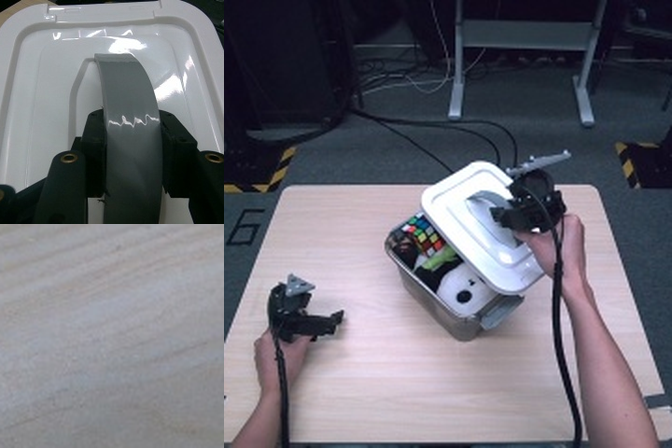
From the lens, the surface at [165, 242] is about 129 millimetres away.
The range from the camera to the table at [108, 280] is 121 millimetres.
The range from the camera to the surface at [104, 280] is 121 millimetres.
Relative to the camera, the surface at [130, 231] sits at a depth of 130 millimetres.
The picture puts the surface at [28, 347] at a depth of 110 millimetres.
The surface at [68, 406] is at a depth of 103 millimetres.
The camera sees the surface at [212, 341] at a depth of 114 millimetres.
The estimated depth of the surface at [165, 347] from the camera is 112 millimetres.
